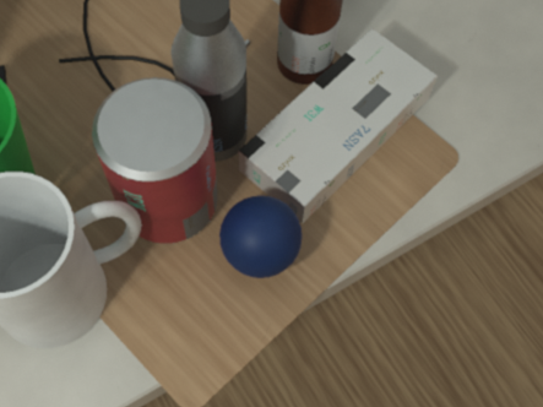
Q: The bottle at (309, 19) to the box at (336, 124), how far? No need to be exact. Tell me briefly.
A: Best guess: 77 millimetres.
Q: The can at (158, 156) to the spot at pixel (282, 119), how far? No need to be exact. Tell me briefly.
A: Best guess: 132 millimetres.
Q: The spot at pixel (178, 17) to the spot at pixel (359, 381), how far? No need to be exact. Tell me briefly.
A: Best guess: 690 millimetres.
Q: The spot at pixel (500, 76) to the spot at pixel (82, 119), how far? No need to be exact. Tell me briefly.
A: Best guess: 333 millimetres.
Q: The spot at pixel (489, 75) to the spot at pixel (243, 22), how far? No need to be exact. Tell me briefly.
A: Best guess: 204 millimetres.
